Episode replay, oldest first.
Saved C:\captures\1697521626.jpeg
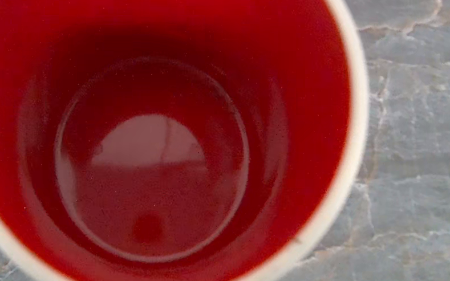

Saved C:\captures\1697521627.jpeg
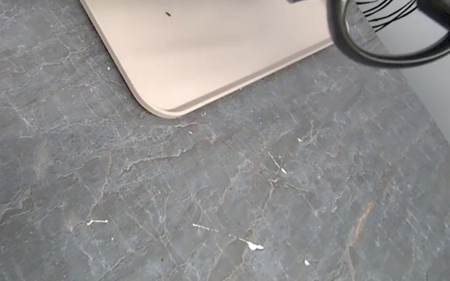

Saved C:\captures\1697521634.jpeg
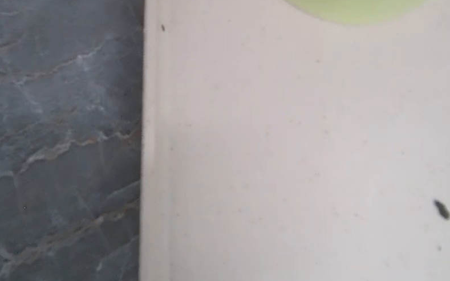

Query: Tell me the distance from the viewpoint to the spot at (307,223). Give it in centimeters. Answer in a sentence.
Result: The distance from the camera to the spot at (307,223) is 11.7 cm.
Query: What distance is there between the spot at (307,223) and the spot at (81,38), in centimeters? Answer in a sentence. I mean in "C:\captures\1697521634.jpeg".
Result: The vector from the spot at (307,223) to the spot at (81,38) has a length of 8.1 cm.
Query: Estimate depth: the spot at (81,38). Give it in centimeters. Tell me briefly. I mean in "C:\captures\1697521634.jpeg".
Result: The scene depth at the spot at (81,38) is 10.4 cm.
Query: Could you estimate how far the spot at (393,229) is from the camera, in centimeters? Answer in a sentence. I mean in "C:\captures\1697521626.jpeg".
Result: The range from the camera to the spot at (393,229) is 17.1 cm.
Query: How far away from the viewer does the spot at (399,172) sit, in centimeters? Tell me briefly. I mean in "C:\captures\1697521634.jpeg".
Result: The scene depth at the spot at (399,172) is 12.8 cm.
